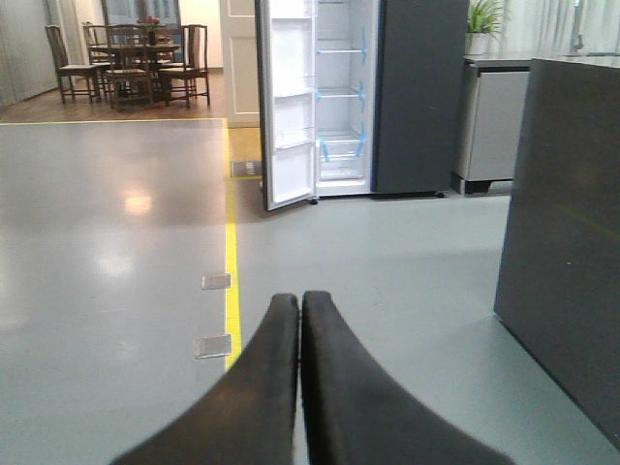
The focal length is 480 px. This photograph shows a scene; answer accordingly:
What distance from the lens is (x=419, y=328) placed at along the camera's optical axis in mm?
1681

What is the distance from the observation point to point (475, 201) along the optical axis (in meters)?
2.86

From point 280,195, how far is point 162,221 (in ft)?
2.18

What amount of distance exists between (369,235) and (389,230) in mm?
134

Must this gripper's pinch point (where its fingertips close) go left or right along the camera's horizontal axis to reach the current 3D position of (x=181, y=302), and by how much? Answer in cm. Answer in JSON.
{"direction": "left", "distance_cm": 45.2}

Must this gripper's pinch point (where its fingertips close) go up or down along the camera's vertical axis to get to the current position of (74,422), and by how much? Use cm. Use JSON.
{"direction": "down", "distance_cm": 54.4}

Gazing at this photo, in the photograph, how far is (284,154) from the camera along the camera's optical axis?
2.56 metres

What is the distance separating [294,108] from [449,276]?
1173 millimetres

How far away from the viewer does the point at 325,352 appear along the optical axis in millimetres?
88

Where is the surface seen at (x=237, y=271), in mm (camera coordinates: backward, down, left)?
(-2077, 262, 263)

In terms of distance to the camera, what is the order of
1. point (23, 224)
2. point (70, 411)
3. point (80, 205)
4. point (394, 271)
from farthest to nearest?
point (80, 205)
point (23, 224)
point (394, 271)
point (70, 411)

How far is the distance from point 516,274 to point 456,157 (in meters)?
1.57

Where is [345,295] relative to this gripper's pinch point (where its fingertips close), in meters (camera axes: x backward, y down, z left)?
(-1.766, 0.303, -0.185)

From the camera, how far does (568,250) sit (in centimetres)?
133.7

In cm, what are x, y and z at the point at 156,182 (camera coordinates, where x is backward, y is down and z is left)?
(-329.8, -19.9, 97.6)

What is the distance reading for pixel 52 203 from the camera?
9.562 ft

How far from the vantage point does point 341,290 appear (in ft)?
6.32

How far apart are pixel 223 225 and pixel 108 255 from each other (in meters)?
0.59

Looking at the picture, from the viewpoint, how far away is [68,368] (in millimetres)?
1515

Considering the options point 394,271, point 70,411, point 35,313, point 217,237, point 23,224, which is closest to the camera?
point 70,411

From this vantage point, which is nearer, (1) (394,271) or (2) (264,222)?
(1) (394,271)

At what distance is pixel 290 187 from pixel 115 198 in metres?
1.14

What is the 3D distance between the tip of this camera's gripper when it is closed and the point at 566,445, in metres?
1.40

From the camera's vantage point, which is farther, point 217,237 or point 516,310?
point 217,237

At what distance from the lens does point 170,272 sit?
2089 mm

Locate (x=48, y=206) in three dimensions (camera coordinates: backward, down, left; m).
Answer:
(-2.878, -0.028, 1.488)

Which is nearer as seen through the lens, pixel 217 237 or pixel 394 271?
pixel 394 271
